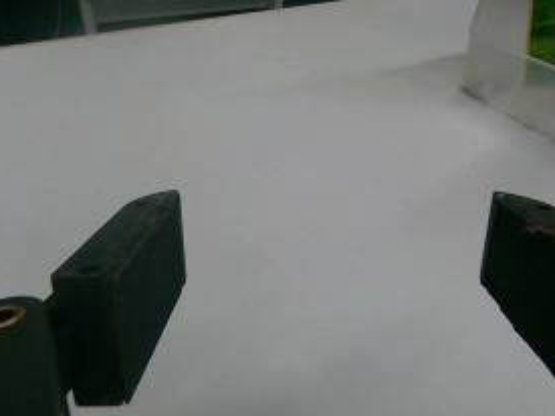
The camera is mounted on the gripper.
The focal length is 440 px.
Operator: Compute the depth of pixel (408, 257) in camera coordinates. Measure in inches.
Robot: Looks like 8.9in.
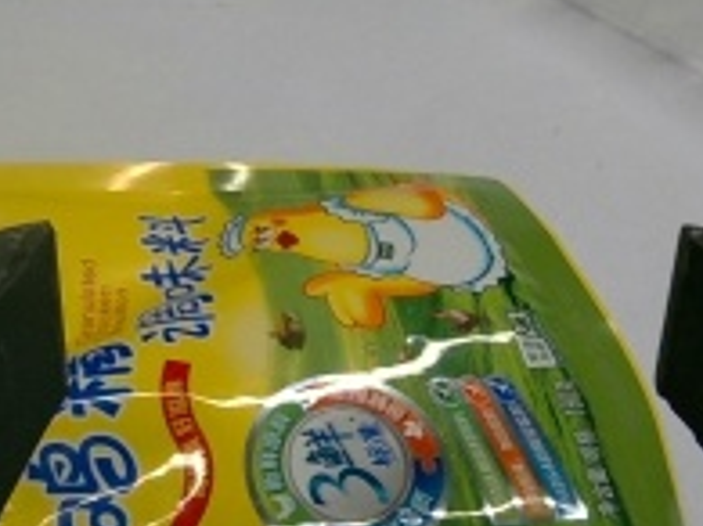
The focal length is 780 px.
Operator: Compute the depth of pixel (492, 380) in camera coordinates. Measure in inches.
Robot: Looks like 7.3in.
